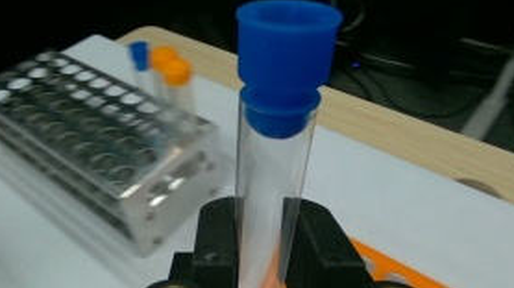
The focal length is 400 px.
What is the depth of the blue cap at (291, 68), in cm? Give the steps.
Real span ~ 1.3 cm
Opposite edges: (237, 68), (330, 68)
Span in the image = 330 - 237 = 93 px
Depth = focal length * real span / span in the image = 400 * 1.3 / 93 = 5.6 cm
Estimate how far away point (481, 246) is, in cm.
31.3
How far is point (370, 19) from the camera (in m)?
1.72
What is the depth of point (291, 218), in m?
0.08
